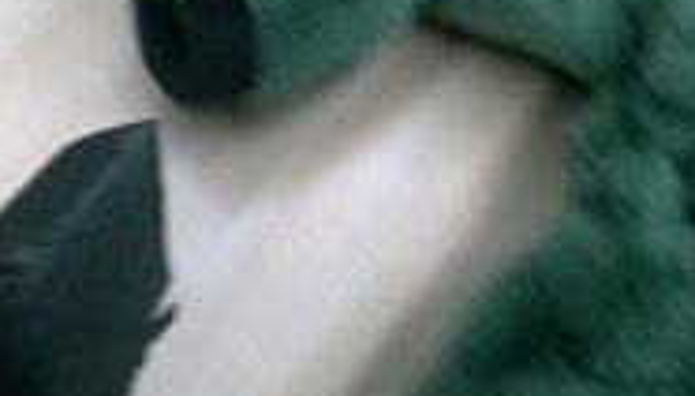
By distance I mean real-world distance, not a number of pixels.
Distance of the spot at (69, 13) relative to the spot at (237, 136)? A rough figure will do. Answer: 2 inches
Distance of the spot at (199, 136) relative to the spot at (263, 237)? A rough figure will do. Answer: 1 inch
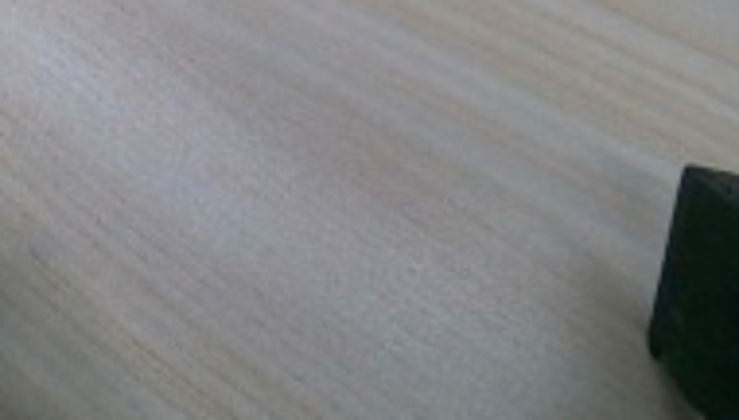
Distance of the spot at (145, 149) relative to the spot at (573, 285)? A rough figure will do. Answer: 2 inches
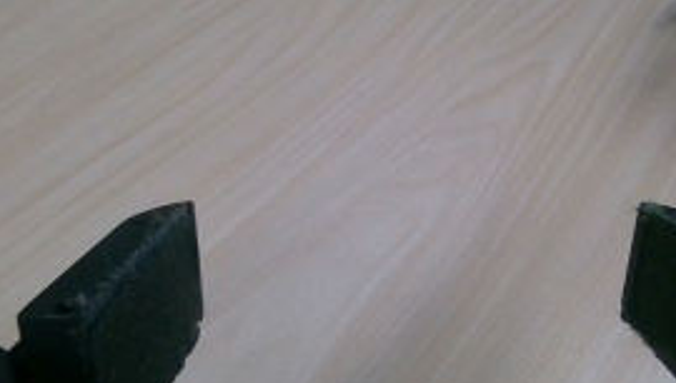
Distance of the spot at (557, 51) relative to the spot at (609, 123)? A rough figure will do. Answer: 2 inches
